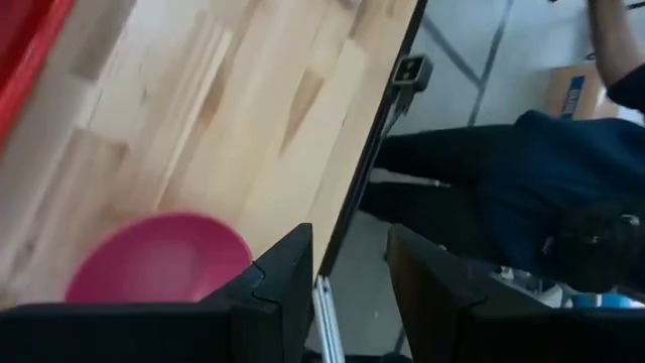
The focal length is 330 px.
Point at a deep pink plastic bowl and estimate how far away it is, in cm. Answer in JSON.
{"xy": [173, 257], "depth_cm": 33.1}
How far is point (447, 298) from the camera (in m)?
0.064
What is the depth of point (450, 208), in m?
0.723
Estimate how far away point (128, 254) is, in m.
0.297
